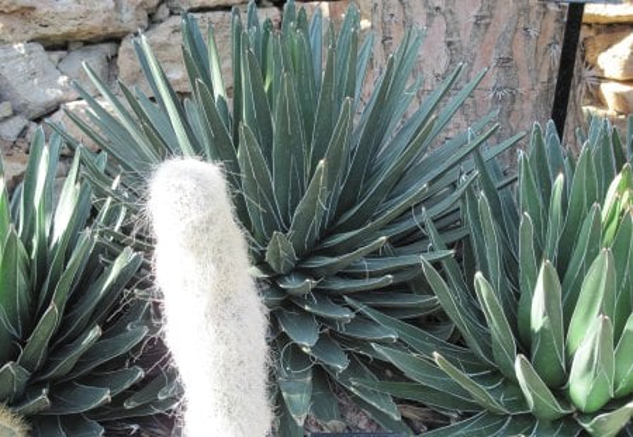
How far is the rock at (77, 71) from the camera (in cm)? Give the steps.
Edge pixels: (57, 67), (110, 67)
Actual size: about 19.0 cm
Size in pixels = 110 - 57 = 53 px
Focal length: about 770 px
Depth = focal length * actual size / size in pixels = 770 * 19.0 / 53 = 276.0 cm
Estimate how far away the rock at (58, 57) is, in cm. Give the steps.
Edge pixels: (46, 52), (67, 52)
Actual size: about 7.5 cm
Size in pixels = 67 - 46 = 21 px
Depth = focal length * actual size / size in pixels = 770 * 7.5 / 21 = 275.0 cm
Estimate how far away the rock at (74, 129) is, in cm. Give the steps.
Edge pixels: (49, 116), (99, 147)
Actual size: about 21.1 cm
Size in pixels = sqrt((99 - 49)^2 + (147 - 116)^2) = 59 px
Depth = focal length * actual size / size in pixels = 770 * 21.1 / 59 = 275.4 cm
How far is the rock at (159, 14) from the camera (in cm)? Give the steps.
Edge pixels: (150, 20), (168, 7)
Actual size: about 8.5 cm
Size in pixels = sqrt((168 - 150)^2 + (20 - 7)^2) = 22 px
Depth = focal length * actual size / size in pixels = 770 * 8.5 / 22 = 297.5 cm
